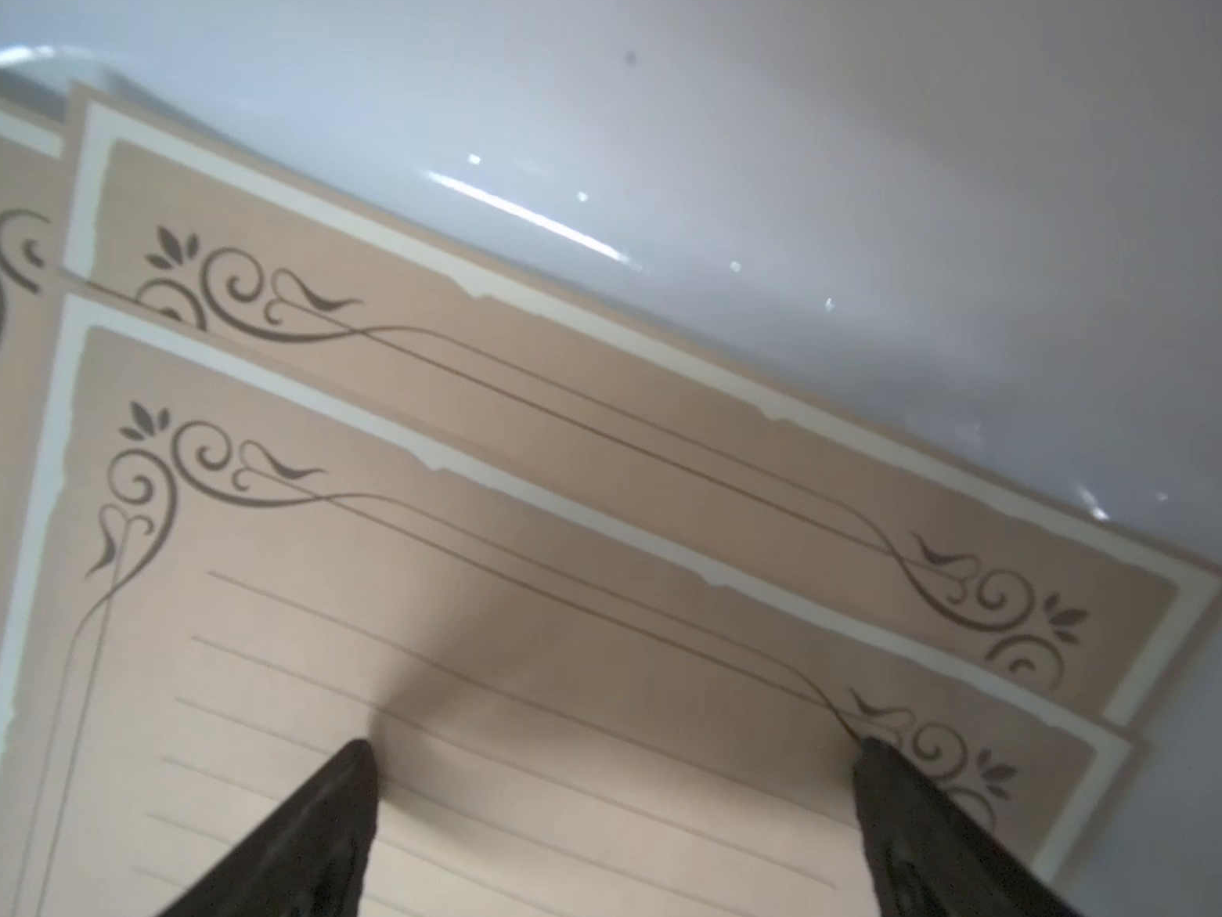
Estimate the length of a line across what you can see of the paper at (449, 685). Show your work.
Actual size: about 19.0 cm
Edge pixels: (12, 608), (1096, 800)
Size in pixels = sqrt((1096 - 12)^2 + (800 - 608)^2) = 1101 px
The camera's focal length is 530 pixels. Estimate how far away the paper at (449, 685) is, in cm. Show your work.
Depth = focal length * actual size / size in pixels = 530 * 19.0 / 1101 = 9.1 cm
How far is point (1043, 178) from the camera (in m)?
0.073
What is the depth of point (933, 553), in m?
0.084
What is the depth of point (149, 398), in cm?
8.4
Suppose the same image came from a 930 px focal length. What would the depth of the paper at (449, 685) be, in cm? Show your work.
Depth = focal length * actual size / size in pixels = 930 * 19.0 / 1101 = 16.0 cm
